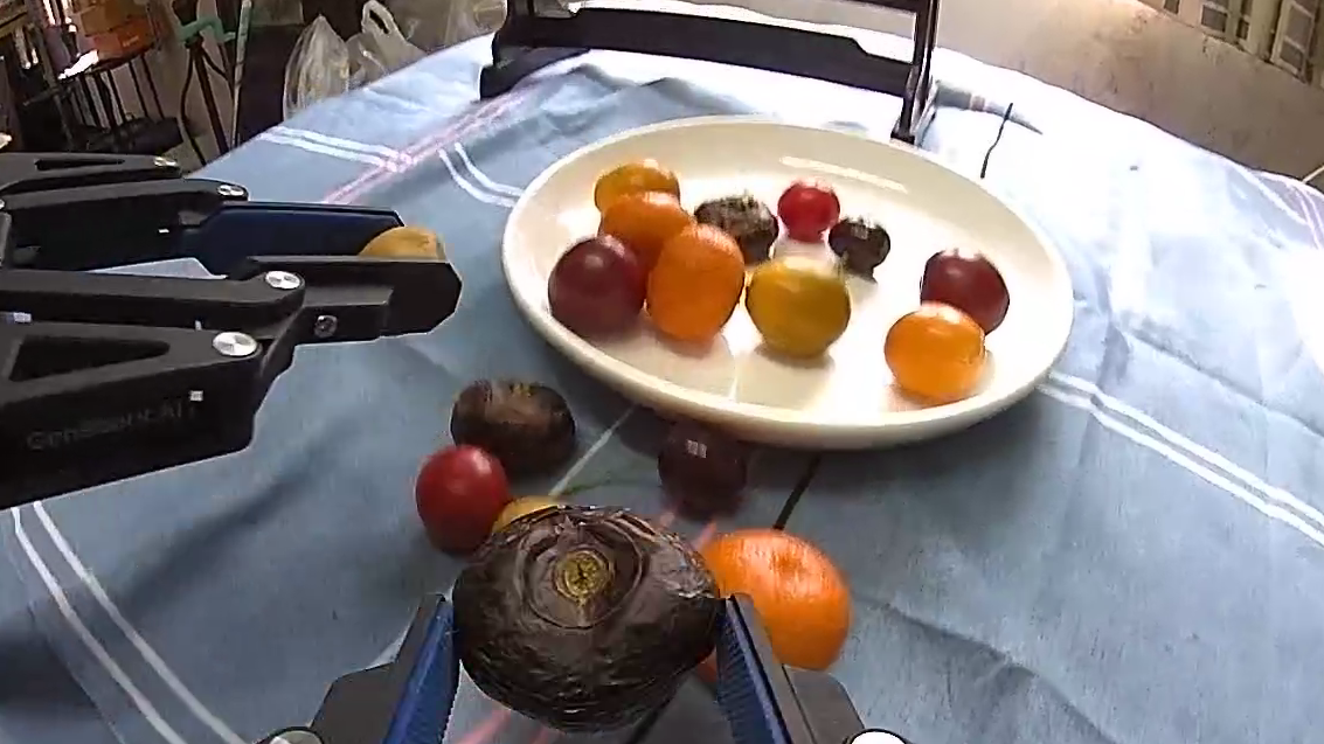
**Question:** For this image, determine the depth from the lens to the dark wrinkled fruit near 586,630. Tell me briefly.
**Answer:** Close to 11.2 centimeters.

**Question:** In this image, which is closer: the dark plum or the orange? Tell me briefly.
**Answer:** The orange sits closer.

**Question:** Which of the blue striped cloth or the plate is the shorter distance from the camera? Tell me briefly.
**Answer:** The blue striped cloth, I think.

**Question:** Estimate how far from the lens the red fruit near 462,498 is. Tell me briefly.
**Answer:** Roughly 21.8 centimeters from the viewpoint.

